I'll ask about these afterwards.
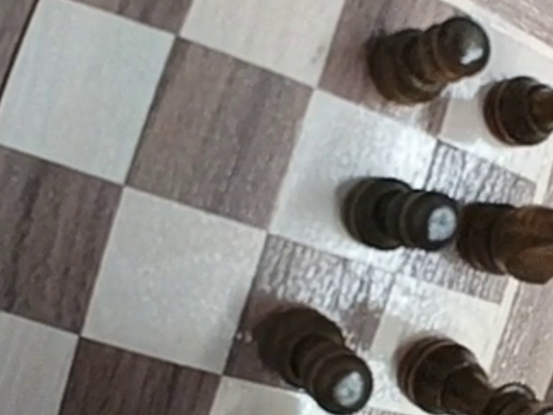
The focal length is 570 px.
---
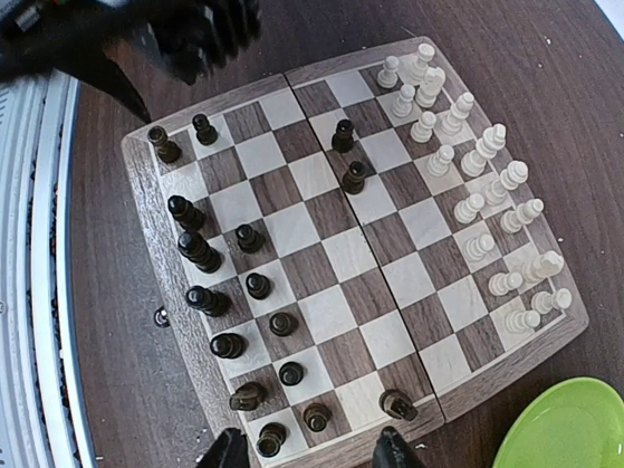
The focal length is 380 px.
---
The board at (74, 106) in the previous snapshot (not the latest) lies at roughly 4.1 inches from the camera.
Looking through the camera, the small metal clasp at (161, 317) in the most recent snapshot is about 10.2 inches away.
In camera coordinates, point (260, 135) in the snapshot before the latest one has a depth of 4.4 inches.
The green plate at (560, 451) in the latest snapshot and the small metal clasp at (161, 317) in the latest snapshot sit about 13.2 inches from each other.
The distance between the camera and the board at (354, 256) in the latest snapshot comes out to 9.8 inches.
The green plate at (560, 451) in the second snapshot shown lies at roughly 8.9 inches from the camera.
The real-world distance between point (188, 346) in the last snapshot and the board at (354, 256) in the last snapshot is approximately 4.9 inches.
